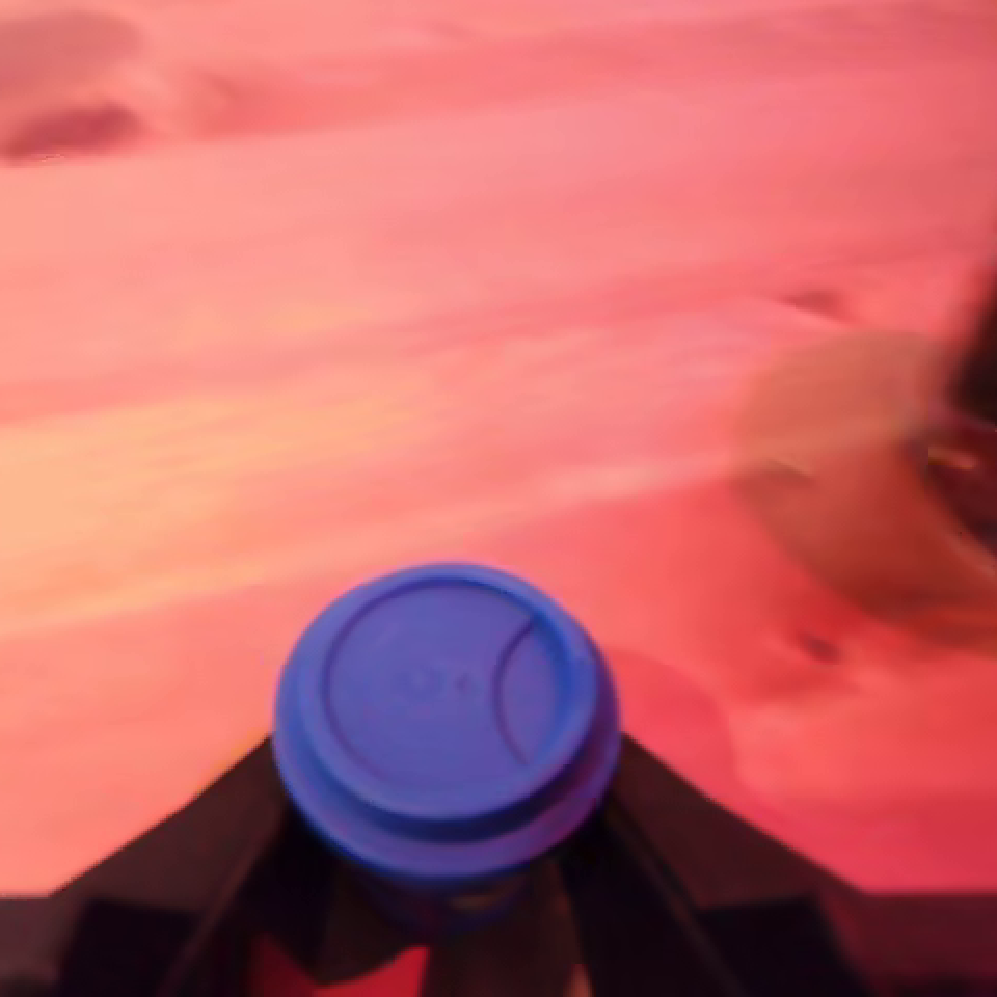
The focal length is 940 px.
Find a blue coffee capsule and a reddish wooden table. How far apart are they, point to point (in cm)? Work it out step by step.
Blue coffee capsule: at (445, 709), depth ≈ 9.0 cm
Reddish wooden table: at (148, 418), depth ≈ 17.6 cm
Offset in the image plane ≈ 6.1 cm
Depth offset = 17.6 - 9.0 = 8.6 cm
Distance = sqrt(offset in the image plane^2 + depth offset^2) = sqrt(6.1^2 + 8.6^2) = 10.5 cm
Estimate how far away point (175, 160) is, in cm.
23.4
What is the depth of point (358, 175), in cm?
23.3
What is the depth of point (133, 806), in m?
0.13
